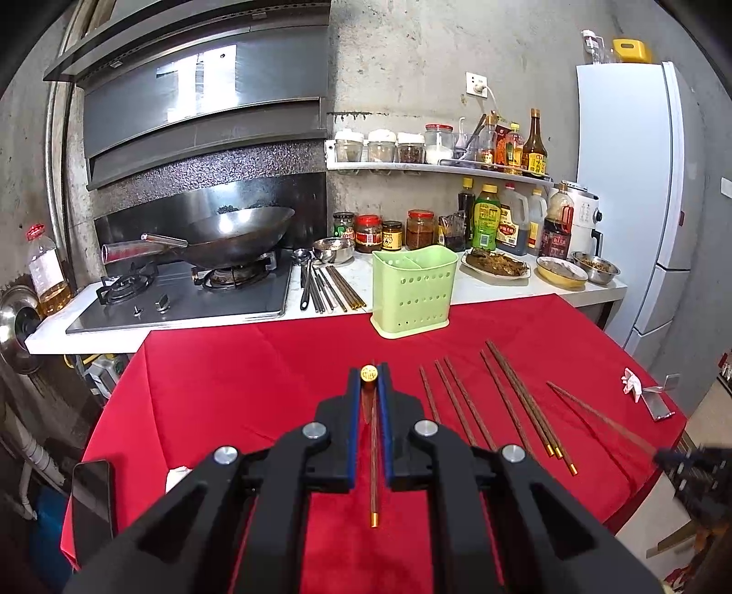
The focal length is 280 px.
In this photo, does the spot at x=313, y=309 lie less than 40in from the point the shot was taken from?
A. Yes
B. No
A.
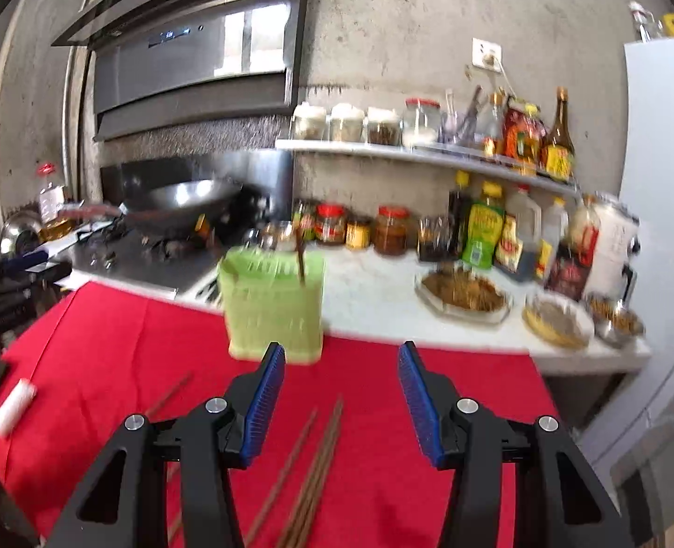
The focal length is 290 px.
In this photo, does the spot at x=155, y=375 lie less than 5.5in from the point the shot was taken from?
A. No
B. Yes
A.
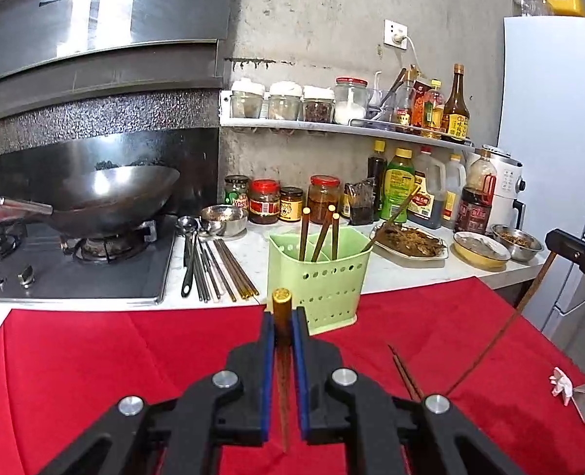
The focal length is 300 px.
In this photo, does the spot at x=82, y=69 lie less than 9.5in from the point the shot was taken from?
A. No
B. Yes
A.
